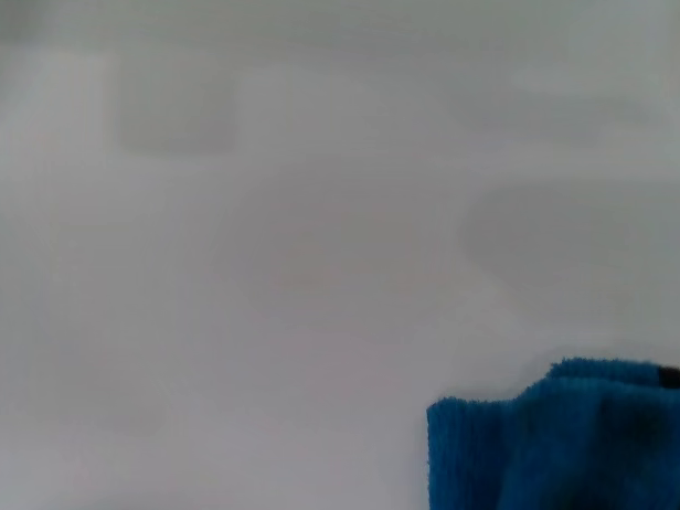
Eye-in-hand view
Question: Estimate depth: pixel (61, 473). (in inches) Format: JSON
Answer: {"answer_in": 8.6}

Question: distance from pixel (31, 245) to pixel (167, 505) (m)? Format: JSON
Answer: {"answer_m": 0.099}

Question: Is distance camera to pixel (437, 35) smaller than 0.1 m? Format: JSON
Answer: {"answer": false}

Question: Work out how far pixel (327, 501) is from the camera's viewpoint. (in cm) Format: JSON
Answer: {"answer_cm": 21.8}

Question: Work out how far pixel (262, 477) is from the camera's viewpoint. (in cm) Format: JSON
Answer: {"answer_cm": 21.9}

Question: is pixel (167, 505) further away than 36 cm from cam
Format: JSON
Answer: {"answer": false}

